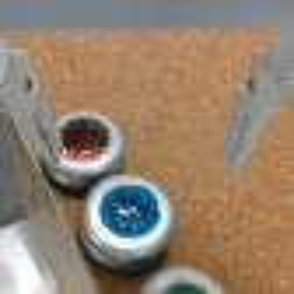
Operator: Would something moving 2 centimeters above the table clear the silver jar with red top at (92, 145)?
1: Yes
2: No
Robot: 2
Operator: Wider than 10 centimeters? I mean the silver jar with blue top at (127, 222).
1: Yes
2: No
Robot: 2
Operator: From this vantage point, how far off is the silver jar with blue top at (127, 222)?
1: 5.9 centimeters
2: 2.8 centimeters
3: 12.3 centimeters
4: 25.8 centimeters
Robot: 4
